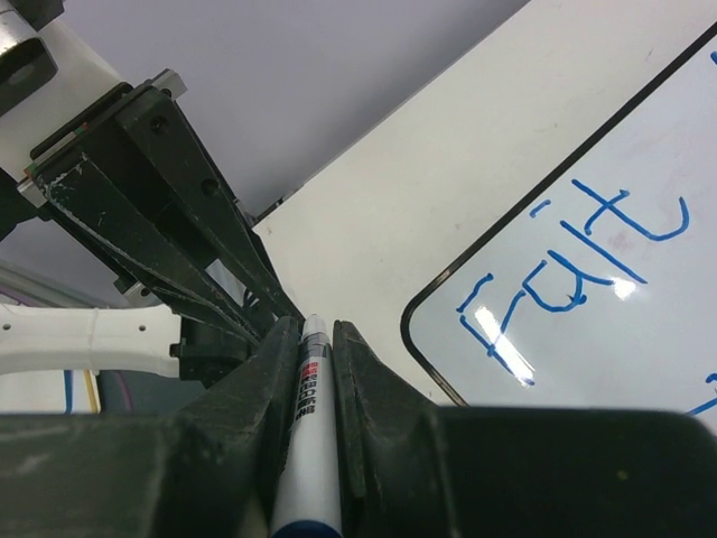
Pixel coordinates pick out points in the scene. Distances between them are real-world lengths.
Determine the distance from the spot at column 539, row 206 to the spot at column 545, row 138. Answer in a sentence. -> The spot at column 539, row 206 and the spot at column 545, row 138 sit about 27.3 centimetres from each other.
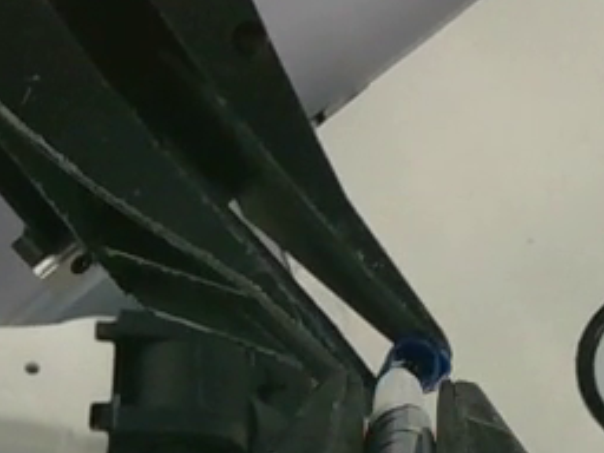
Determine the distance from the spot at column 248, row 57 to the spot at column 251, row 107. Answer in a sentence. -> The spot at column 248, row 57 and the spot at column 251, row 107 sit about 1.1 centimetres from each other.
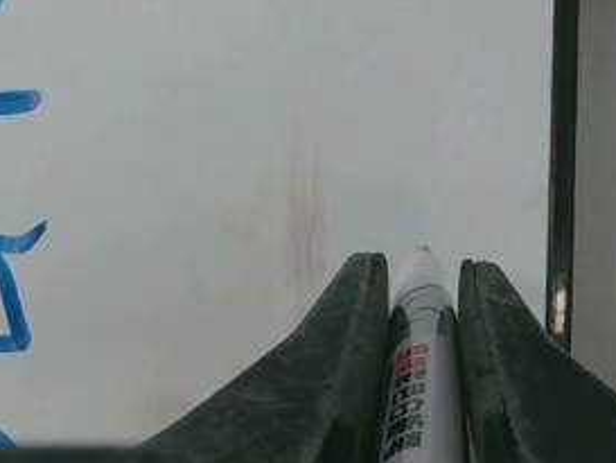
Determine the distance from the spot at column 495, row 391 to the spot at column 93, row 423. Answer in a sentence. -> The spot at column 495, row 391 and the spot at column 93, row 423 sit about 14.0 centimetres from each other.
